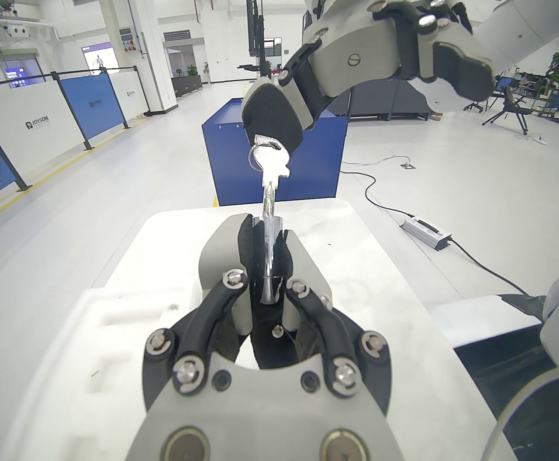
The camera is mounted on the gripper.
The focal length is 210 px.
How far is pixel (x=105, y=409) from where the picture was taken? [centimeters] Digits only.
22.6
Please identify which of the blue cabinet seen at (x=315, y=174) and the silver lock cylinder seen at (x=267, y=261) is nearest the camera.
silver lock cylinder
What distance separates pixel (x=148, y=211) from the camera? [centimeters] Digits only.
179.2
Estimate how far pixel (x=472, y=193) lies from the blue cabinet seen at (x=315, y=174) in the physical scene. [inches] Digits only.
81.7
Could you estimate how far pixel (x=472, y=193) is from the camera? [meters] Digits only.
1.800
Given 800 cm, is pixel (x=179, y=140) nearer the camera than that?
yes
